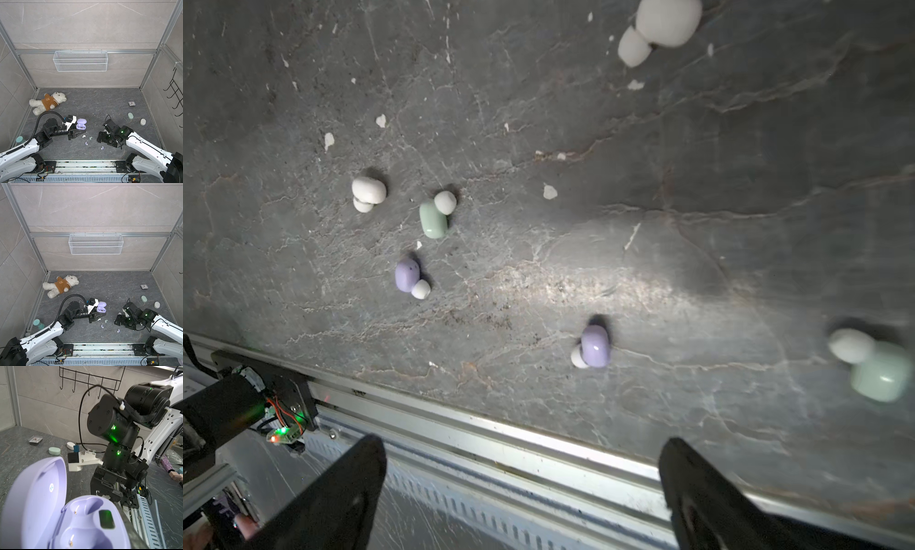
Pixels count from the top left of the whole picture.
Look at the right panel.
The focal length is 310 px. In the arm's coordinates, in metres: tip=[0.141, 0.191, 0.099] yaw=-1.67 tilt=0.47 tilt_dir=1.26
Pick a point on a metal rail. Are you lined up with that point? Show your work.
Metal rail: at (531, 442)
Spot straight below the gripper: (592, 316)
Gap right in the picture: about -0.037 m
Gap up in the picture: about -0.108 m
Picture right, in the arm's axes = (cos(yaw), sin(yaw)) = (cos(-1.67), sin(-1.67)) = (-0.099, -0.995)
Picture up, in the arm's axes = (-sin(yaw), cos(yaw)) = (0.995, -0.099)
Move = gap right * picture right + gap up * picture up = -0.037 * (-0.099, -0.995) + (-0.108) * (0.995, -0.099) = (-0.104, 0.048) m
New position = tip + move = (0.141, 0.191) + (-0.104, 0.048) = (0.037, 0.239) m
Length of the move = sqrt((-0.104)^2 + 0.048^2) = 0.115 m
Lined up (within 0.02 m)? 0.115 >= 0.02, so no
